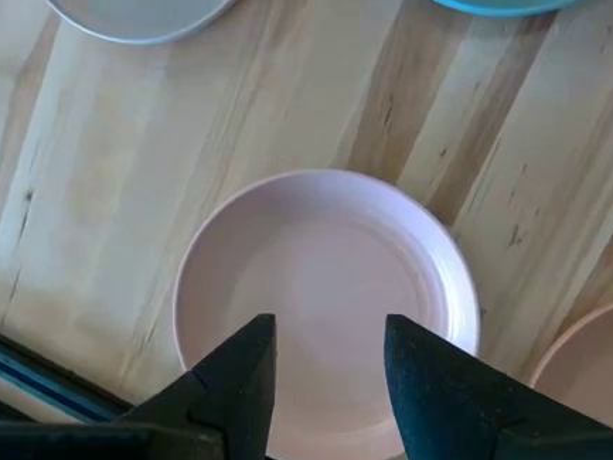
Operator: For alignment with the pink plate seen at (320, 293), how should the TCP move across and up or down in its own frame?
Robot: right by 0.7 cm and down by 7.7 cm
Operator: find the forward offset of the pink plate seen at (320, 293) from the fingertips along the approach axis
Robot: 19.2 cm
